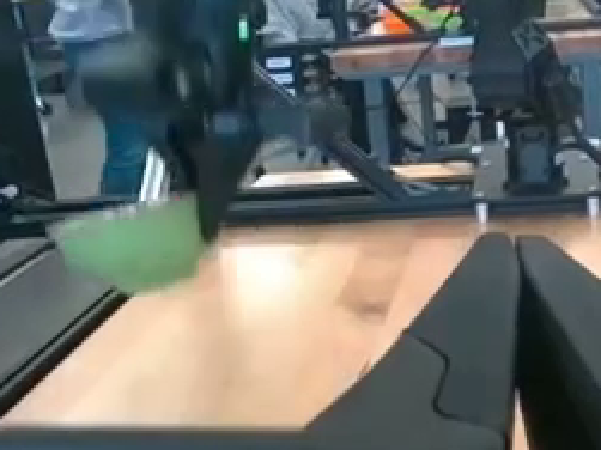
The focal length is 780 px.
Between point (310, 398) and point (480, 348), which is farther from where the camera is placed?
point (310, 398)

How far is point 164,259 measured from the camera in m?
0.510

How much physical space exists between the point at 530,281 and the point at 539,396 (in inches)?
0.51

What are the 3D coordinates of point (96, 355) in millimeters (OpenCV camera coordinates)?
(-157, 102, 674)

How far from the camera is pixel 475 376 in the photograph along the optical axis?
65mm

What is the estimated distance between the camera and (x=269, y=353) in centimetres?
61.5

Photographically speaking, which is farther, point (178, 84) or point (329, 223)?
point (329, 223)

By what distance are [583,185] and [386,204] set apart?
0.726 ft

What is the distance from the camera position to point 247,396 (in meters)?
0.556

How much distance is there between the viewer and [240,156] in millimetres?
489

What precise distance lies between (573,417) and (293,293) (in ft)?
2.118

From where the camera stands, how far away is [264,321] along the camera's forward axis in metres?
0.673

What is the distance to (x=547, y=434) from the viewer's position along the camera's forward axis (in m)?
0.087

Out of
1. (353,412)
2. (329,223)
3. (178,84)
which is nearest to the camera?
(353,412)

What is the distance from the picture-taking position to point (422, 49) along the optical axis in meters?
2.149

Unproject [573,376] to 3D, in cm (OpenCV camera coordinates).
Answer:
(2.7, 1.5, 7.4)

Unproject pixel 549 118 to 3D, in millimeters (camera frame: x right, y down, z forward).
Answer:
(241, -103, 723)

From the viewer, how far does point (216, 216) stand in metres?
0.512

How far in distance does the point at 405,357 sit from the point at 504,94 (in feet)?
2.202

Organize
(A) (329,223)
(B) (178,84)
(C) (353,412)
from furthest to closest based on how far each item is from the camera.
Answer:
1. (A) (329,223)
2. (B) (178,84)
3. (C) (353,412)

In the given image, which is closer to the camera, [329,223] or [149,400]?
[149,400]

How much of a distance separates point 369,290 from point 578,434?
0.620 meters
